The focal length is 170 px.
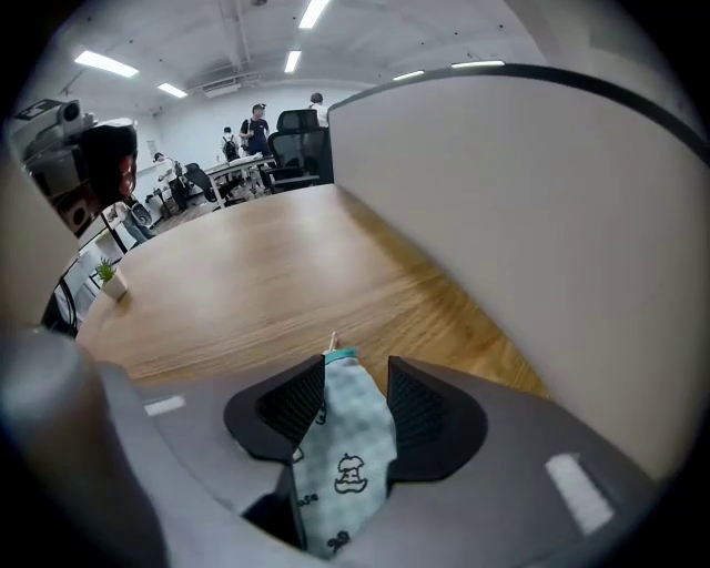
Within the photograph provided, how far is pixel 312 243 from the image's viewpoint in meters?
0.284

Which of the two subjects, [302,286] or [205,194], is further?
[205,194]

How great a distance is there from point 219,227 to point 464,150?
1.633 feet

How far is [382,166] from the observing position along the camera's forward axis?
286 millimetres

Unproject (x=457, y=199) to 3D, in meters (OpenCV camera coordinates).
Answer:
(0.123, -0.094, 0.170)

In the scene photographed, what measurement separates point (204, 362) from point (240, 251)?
0.661 ft

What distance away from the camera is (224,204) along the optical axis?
225.3 centimetres

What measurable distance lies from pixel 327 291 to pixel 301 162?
1520mm

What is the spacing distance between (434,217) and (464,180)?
0.070 m

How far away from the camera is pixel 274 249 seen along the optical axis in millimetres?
274

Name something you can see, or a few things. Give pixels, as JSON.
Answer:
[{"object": "zipper pouch", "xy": [343, 466]}]

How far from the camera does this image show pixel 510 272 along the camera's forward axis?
0.134 m

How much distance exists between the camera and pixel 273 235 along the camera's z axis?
305 mm

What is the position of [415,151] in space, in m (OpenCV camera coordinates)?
(0.088, -0.182, 0.199)

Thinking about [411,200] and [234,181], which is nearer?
[411,200]

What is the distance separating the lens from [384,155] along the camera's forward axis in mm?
267

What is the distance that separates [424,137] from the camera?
0.174 metres

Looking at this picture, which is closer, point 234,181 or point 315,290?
point 315,290
